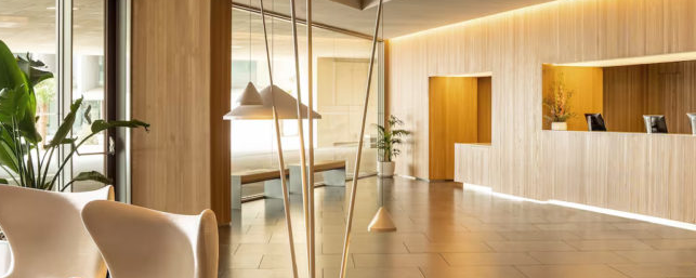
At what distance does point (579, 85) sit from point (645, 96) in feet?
3.58

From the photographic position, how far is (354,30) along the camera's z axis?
15030mm

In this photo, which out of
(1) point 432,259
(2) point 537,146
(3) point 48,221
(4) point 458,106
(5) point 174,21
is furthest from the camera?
(4) point 458,106

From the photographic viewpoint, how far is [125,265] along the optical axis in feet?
11.9

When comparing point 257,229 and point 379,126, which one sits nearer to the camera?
point 257,229

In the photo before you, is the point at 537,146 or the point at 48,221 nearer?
the point at 48,221

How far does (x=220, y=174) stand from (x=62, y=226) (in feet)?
15.6

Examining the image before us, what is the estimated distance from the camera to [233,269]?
6.79 metres

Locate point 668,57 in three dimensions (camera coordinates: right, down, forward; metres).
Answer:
(3.96, -1.01, 9.34)

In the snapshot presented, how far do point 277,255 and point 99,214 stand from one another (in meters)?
4.00

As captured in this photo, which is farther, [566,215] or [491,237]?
[566,215]

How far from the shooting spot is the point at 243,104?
479 cm

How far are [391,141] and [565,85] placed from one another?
487cm

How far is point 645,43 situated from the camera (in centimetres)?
927

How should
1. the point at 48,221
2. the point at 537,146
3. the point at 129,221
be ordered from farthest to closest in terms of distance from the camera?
the point at 537,146
the point at 48,221
the point at 129,221

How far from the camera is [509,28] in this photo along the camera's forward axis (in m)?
12.4

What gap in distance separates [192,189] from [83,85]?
1616 millimetres

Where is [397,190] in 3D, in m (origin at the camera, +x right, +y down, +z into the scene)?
(0.86, 0.89, 13.35)

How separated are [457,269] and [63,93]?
14.9 ft

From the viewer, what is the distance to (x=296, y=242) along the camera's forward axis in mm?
8220

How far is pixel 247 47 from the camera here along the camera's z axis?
441 inches

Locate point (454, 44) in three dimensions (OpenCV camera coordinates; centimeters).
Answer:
(193, -172, 1411)

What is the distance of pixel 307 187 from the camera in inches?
143
